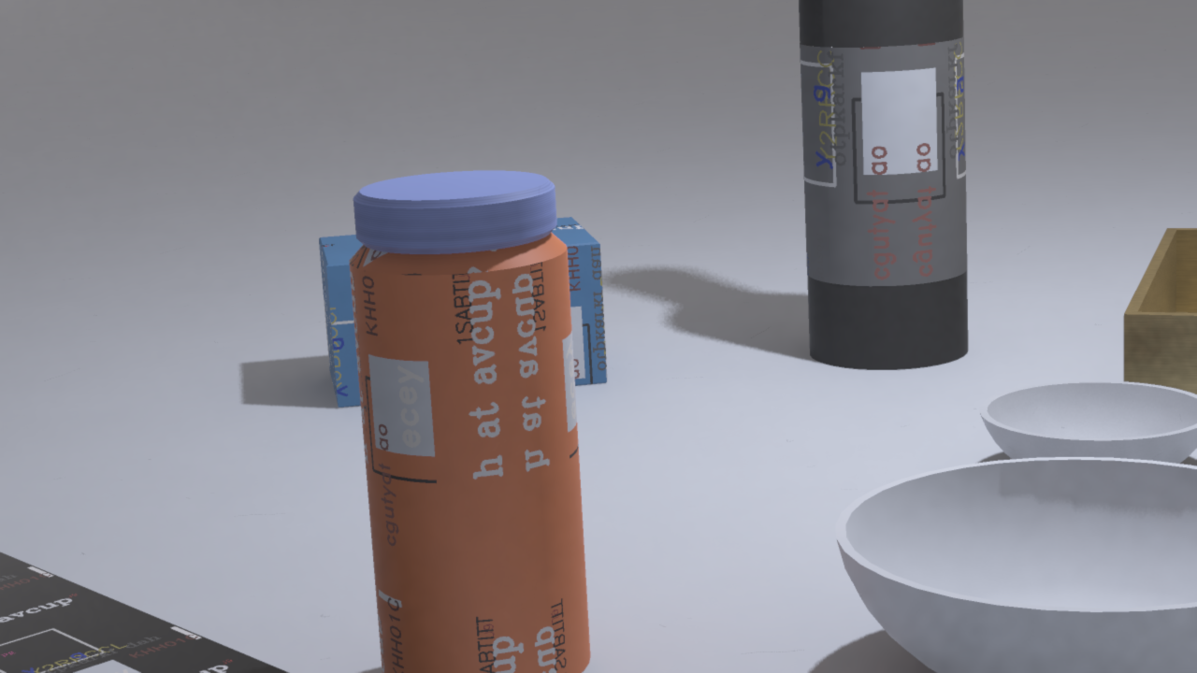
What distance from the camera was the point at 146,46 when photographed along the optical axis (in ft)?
10.561

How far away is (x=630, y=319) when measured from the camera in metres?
1.124

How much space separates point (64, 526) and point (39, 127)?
4.777 feet

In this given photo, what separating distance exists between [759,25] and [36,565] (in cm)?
231.6

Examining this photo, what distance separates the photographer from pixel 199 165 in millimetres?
1825

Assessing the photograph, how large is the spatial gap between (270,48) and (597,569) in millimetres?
2425

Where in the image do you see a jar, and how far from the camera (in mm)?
[469, 424], 585 mm

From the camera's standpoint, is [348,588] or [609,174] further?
[609,174]

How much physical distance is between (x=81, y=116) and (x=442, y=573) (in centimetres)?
178.2

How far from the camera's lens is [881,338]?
3.220 ft

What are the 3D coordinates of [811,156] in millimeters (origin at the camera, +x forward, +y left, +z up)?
(987, -99, 84)

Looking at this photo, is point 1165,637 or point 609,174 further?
point 609,174

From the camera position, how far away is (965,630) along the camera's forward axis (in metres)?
0.557

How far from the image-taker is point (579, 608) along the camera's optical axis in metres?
0.618

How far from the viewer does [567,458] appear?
0.606m

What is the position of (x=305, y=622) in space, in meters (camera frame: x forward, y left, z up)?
(0.694, 0.096, -0.094)

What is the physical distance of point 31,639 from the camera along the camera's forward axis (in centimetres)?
66.4
